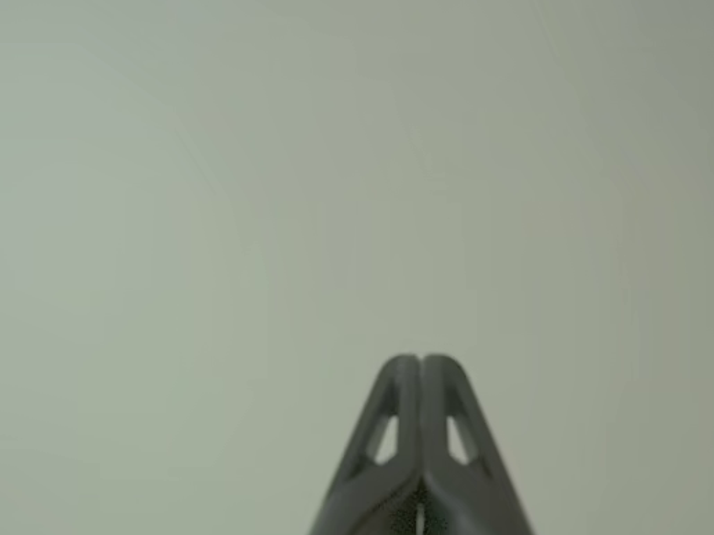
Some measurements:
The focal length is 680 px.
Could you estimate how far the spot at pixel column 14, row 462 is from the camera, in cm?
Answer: 79.9
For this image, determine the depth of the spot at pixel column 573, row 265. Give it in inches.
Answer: 26.3
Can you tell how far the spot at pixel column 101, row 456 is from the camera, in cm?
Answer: 78.6
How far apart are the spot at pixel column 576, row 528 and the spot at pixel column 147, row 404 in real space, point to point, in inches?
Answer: 20.5
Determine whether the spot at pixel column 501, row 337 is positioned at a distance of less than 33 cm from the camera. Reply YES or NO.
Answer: NO
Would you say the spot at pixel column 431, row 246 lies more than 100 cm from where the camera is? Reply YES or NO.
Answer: NO
